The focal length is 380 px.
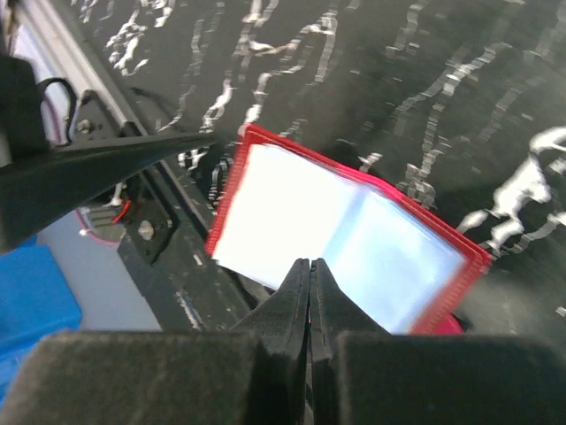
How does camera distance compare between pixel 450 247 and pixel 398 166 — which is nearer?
pixel 450 247

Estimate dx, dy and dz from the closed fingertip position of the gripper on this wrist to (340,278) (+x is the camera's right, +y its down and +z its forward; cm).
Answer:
(2.5, 2.0, 8.6)

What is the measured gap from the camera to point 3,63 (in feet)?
0.519

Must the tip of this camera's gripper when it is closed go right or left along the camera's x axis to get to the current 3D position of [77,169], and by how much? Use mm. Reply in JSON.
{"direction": "left", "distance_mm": 87}

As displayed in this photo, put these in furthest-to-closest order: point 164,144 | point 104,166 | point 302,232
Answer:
point 302,232 → point 164,144 → point 104,166

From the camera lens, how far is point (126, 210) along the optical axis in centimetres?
40.9

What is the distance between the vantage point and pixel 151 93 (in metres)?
0.366

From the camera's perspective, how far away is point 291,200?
0.747 feet

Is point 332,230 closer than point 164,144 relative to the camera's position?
No

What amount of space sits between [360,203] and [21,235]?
0.158 meters

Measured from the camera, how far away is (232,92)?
0.975 ft

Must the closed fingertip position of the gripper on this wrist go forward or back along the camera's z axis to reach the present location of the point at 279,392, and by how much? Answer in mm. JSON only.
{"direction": "back", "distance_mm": 99}

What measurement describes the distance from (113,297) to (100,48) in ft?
0.909

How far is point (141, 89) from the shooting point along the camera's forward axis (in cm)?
37.6

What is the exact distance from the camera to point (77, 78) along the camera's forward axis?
457 millimetres

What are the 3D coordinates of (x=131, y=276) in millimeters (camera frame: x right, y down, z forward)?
(-165, 70, 432)

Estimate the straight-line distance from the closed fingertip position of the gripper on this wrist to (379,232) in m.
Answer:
0.082

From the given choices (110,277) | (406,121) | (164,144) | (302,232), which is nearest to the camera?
(164,144)

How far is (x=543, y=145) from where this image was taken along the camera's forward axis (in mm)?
169

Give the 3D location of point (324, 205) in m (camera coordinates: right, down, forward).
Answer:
(0.025, -0.004, 0.225)

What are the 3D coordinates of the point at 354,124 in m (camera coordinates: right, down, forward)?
(0.044, -0.054, 0.233)

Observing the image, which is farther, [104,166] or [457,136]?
[457,136]

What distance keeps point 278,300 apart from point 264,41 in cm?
22.4

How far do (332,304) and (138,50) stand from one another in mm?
359

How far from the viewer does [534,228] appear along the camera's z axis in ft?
0.575

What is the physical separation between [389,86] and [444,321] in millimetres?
136

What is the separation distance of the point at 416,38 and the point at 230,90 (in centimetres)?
14.9
